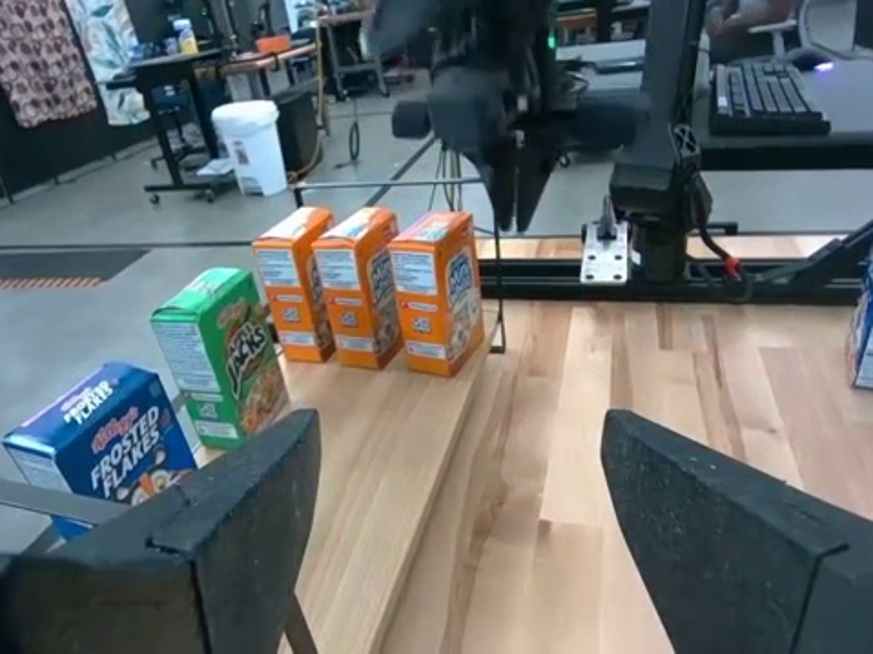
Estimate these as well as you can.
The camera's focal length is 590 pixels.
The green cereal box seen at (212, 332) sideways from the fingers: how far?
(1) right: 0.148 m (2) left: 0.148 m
(2)
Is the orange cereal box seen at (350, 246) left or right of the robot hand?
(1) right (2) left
(2)
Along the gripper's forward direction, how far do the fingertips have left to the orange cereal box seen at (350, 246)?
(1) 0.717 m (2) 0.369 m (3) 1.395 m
(2)
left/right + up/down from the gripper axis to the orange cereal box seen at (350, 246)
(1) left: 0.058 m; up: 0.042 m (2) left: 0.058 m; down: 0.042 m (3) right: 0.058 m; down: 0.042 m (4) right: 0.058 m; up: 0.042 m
(2)
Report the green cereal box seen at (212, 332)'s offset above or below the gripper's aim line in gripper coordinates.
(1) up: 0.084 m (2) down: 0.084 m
(2)
